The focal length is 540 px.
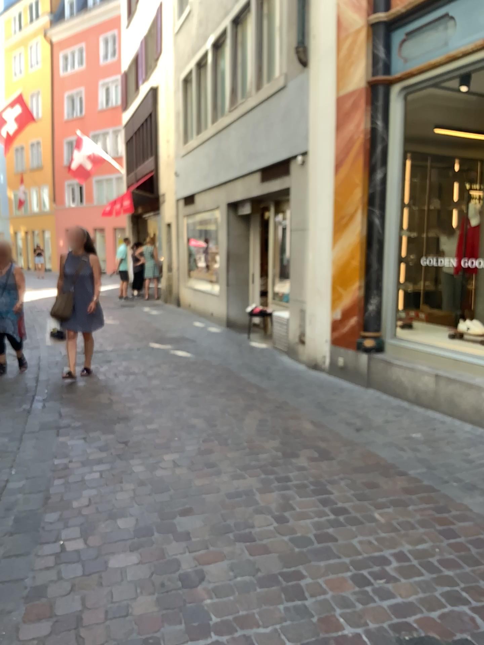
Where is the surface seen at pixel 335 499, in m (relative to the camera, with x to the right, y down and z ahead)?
(0.51, 0.99, 3.02)

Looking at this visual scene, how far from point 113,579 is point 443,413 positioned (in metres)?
3.30

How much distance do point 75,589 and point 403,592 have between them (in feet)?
4.39

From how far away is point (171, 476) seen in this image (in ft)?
10.8

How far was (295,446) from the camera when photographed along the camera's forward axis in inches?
152

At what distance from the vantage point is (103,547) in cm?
253

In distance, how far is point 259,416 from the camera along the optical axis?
457cm

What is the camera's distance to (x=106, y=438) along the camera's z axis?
397cm

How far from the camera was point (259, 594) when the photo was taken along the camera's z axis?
2.17 m

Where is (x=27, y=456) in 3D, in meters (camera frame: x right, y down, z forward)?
(-1.47, 0.92, 3.69)

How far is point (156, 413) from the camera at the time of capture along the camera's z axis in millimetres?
4594

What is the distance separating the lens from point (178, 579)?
2271 mm

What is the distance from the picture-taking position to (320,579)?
7.44ft

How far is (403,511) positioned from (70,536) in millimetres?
1717

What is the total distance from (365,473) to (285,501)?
2.24ft

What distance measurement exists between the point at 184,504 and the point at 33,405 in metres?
2.49

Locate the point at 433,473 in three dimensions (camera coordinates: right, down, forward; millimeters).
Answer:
(1201, 965, 3412)
